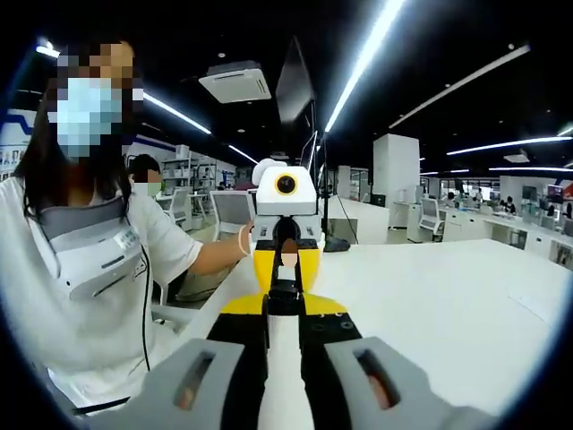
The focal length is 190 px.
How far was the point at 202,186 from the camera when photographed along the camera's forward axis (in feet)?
18.70

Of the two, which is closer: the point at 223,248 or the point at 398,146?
the point at 223,248

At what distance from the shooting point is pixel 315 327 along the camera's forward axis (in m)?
0.07

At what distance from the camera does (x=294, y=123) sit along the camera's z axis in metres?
0.91

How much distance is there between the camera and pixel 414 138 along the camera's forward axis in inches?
168.93

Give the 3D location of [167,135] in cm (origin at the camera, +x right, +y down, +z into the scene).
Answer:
(-377.3, -252.0, 480.8)

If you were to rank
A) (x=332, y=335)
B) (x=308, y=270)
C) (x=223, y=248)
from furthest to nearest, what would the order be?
(x=223, y=248) → (x=308, y=270) → (x=332, y=335)

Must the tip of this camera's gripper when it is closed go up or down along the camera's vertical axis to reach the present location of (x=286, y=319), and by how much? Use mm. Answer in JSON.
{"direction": "down", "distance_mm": 87}

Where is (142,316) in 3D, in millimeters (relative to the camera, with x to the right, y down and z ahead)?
(-251, 179, 223)

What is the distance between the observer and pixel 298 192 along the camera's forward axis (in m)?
0.23

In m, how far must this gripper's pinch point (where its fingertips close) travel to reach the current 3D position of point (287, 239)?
0.12

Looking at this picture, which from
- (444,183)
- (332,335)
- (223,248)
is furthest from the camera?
(444,183)

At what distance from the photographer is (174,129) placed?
4.50m

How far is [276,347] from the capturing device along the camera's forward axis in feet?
0.57

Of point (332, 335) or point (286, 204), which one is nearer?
point (332, 335)

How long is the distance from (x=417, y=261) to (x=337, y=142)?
5948mm

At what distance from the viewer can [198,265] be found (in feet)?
1.32

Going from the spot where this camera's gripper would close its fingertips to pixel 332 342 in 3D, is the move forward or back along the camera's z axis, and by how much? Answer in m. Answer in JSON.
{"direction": "back", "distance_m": 0.067}

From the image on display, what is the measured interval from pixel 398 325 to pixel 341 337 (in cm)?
20.8

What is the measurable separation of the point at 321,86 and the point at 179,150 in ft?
16.09

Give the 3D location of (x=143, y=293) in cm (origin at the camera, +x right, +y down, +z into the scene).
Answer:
(-25.4, 14.1, 24.5)

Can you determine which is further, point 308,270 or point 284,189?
point 284,189

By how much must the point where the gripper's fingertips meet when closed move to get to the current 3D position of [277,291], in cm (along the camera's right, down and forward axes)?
(-1.7, 0.1, 0.2)

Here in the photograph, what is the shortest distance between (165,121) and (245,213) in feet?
14.92

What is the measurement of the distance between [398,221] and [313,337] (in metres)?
5.33

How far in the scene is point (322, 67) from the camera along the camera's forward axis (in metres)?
2.29

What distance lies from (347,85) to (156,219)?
3.14 meters
